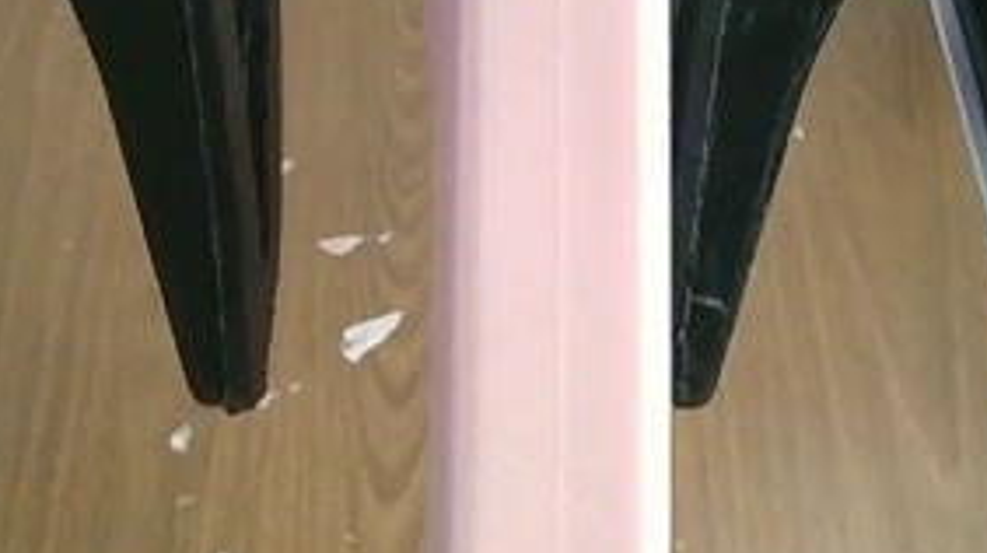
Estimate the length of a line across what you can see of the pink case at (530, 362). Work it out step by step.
Actual span ~ 1.2 cm
Opposite edges: (432, 362), (666, 362)
Apparent span = 666 - 432 = 234 px
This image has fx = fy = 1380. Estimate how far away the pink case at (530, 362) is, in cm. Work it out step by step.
Depth = focal length * actual span / apparent span = 1380 * 1.2 / 234 = 7.1 cm
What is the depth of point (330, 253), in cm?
43.1
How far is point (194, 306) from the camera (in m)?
0.118
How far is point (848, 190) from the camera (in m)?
0.472
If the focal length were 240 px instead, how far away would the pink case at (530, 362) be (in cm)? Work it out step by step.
Depth = focal length * actual span / apparent span = 240 * 1.2 / 234 = 1.2 cm
